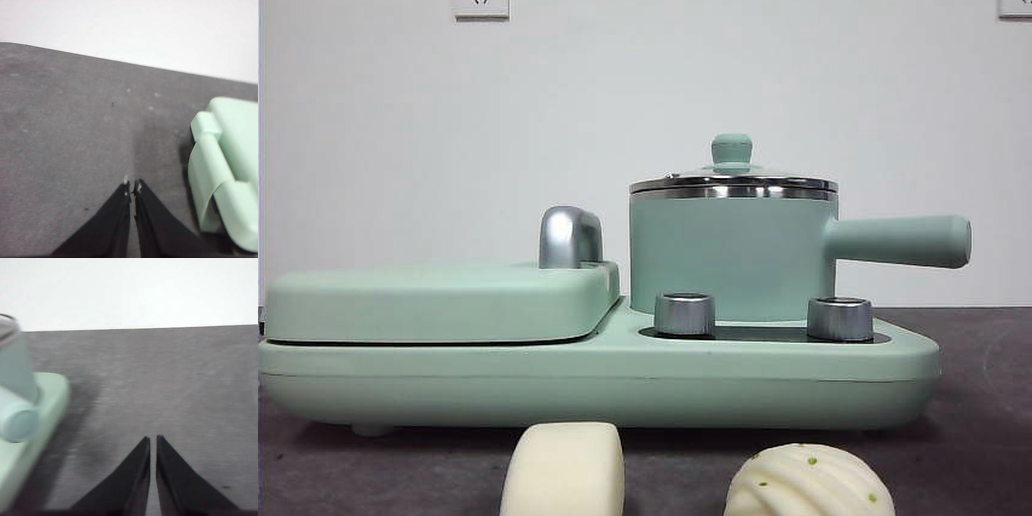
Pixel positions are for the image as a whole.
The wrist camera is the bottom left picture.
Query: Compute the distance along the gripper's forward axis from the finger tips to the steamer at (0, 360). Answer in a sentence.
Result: Moving straight along its axis, the tool tip reaches the level of the steamer at (0, 360) after 12.0 cm.
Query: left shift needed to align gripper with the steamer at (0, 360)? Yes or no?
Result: yes
